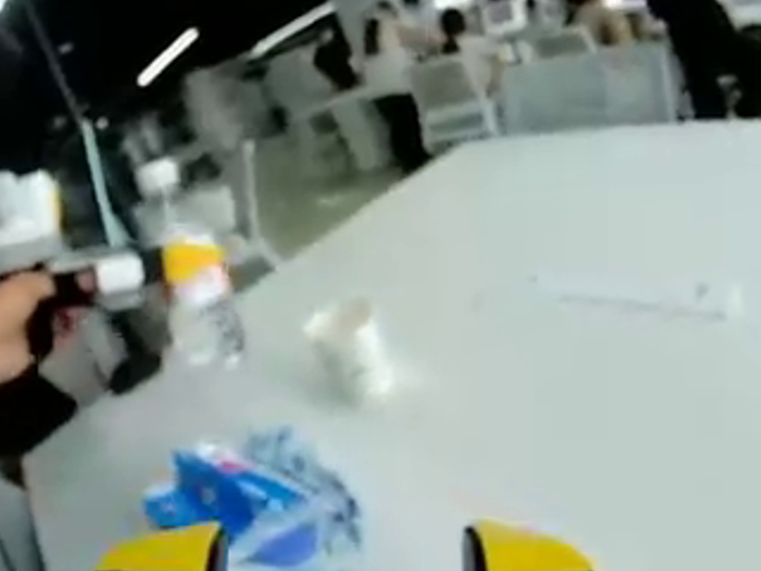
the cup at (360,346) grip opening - 58 mm
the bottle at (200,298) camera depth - 359 mm
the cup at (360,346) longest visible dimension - 97 mm
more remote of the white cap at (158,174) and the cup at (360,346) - the cup
